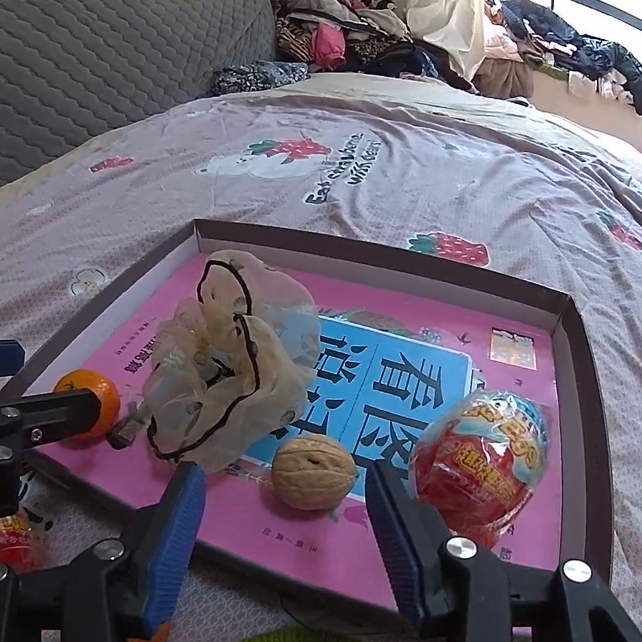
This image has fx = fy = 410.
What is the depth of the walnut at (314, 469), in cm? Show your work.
Actual size ≈ 3.2 cm
Edges: (307, 512), (320, 435)
Size in the image = √((320 - 307)² + (512 - 435)²) = 78 px
Distance from the camera = focal length × actual size / size in the image = 410 × 3.2 / 78 = 16.8 cm
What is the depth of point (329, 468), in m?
0.154
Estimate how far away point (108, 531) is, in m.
0.160
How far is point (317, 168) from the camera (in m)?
0.441
